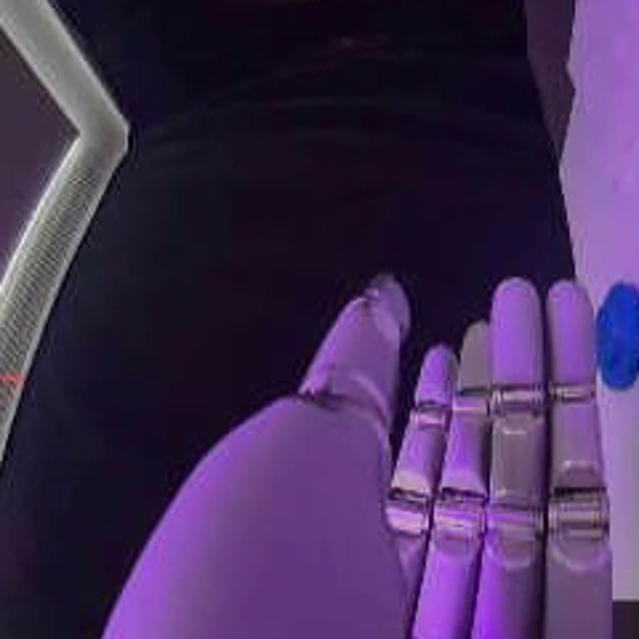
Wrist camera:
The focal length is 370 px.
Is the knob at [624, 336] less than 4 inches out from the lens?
No.
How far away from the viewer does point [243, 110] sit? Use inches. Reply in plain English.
The camera is separated from point [243, 110] by 55.6 inches.
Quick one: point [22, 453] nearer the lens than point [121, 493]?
No.
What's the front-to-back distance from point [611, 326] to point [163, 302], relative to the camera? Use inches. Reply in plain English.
The front-to-back separation from point [611, 326] back to point [163, 302] is 32.6 inches.
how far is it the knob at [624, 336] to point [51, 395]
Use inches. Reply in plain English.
Between the knob at [624, 336] and point [51, 395], the distance is 54.9 inches.
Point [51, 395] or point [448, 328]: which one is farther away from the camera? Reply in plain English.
Between point [51, 395] and point [448, 328], the object deeper in the scene is point [51, 395].
